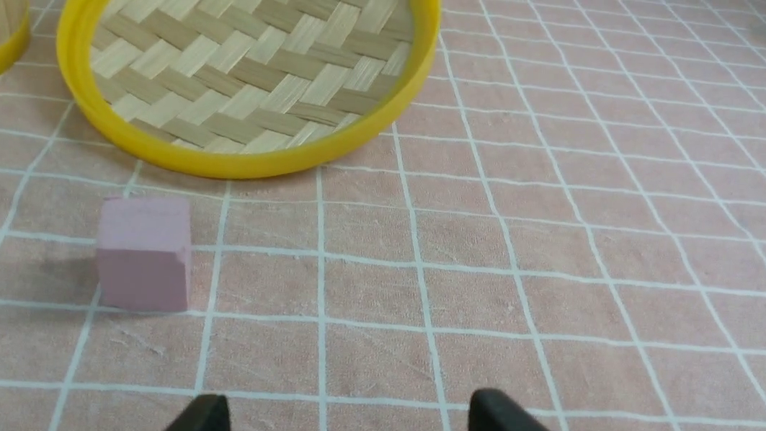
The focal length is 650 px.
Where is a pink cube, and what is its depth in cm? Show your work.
Position in the image: (143, 233)
Opposite edges: (144, 197), (144, 310)
Size in pixels = 310 - 197 = 113 px
Actual size ≈ 4.7 cm
Distance = focal length · actual size / size in pixels = 650 · 4.7 / 113 = 27.0 cm
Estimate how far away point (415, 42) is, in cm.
37.8
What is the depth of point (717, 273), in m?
0.339
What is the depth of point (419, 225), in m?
0.338
